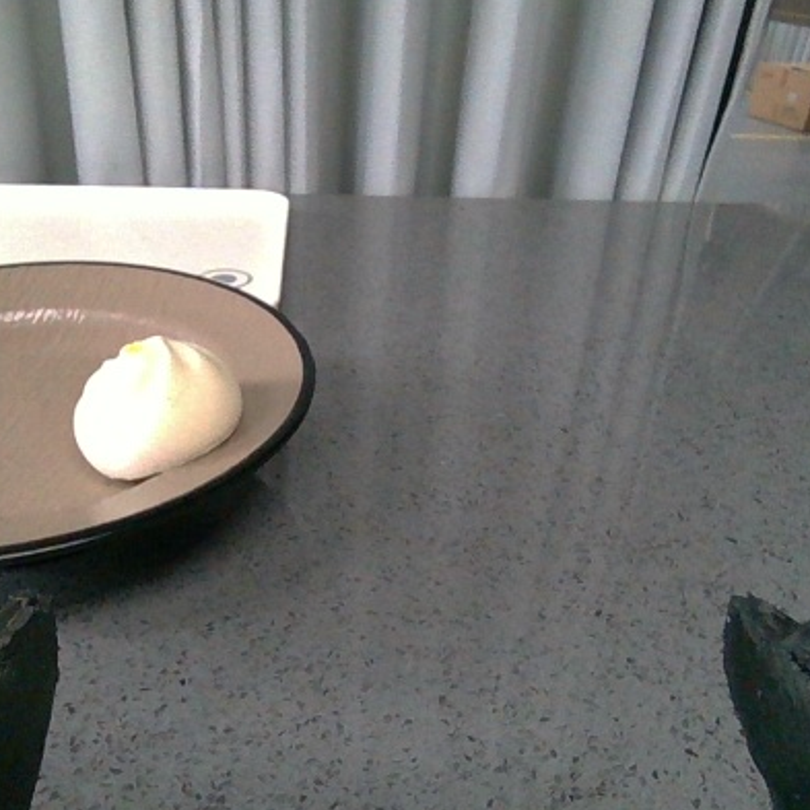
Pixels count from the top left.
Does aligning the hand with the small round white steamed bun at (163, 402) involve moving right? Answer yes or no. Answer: no
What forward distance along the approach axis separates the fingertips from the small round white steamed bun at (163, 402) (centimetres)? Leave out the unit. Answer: 15.2
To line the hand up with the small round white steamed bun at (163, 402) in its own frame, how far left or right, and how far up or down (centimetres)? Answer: left by 5.4, then down by 5.1
